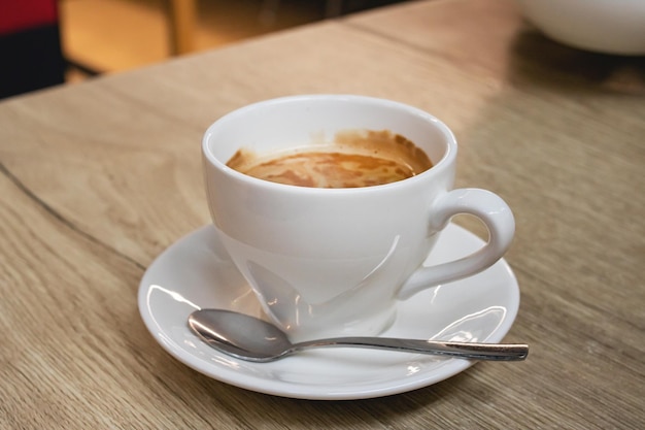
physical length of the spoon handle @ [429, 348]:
0.079m
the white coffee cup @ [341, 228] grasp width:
0.086m
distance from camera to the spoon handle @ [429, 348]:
0.427m
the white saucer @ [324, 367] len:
0.134m
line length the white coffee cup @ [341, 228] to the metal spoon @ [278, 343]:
0.055m
